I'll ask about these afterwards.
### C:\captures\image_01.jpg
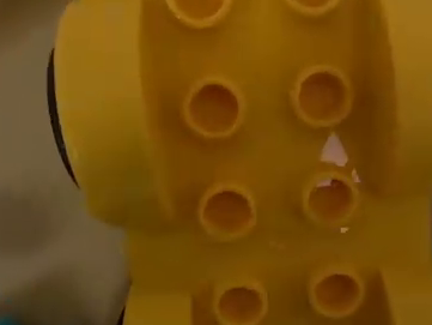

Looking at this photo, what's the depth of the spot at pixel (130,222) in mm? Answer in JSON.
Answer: {"answer_mm": 70}
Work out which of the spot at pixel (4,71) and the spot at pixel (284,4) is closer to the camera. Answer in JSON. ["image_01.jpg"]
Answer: {"answer": "spot at pixel (284,4)"}
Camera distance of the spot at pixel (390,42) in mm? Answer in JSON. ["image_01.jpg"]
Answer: {"answer_mm": 59}
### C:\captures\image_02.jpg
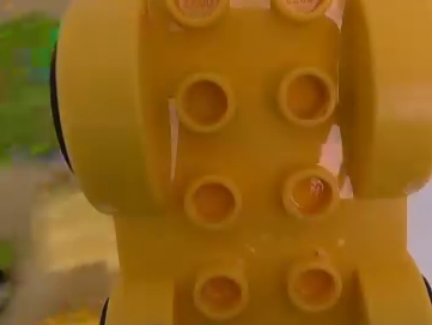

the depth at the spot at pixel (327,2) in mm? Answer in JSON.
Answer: {"answer_mm": 72}
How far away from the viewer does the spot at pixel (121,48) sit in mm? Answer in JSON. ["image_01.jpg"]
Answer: {"answer_mm": 63}
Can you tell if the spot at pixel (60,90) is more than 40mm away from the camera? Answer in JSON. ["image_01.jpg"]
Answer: {"answer": true}
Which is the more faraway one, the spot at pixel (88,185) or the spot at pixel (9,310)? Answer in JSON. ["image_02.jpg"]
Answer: {"answer": "spot at pixel (9,310)"}
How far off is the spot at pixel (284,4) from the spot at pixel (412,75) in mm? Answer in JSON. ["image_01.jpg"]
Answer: {"answer_mm": 21}
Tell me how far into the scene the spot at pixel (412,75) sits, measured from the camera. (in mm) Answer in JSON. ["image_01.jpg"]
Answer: {"answer_mm": 58}
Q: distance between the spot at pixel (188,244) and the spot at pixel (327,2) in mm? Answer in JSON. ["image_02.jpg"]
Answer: {"answer_mm": 45}
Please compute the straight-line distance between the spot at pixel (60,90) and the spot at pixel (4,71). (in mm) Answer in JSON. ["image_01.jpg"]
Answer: {"answer_mm": 40}
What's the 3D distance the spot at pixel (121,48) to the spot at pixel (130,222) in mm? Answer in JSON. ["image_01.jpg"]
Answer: {"answer_mm": 25}
